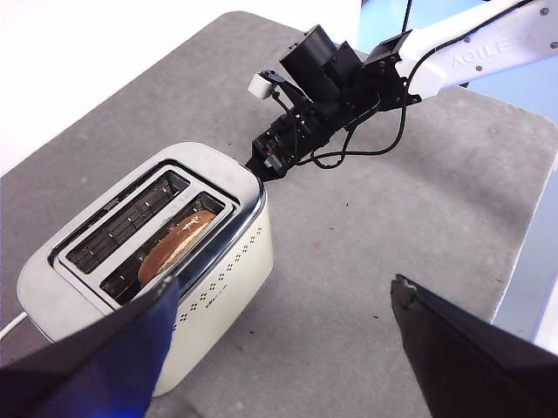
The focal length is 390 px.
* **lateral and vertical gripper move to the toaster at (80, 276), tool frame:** Left: 19.5 cm and down: 12.1 cm
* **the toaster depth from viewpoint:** 37.9 cm
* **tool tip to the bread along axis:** 23.6 cm
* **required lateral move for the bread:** Left
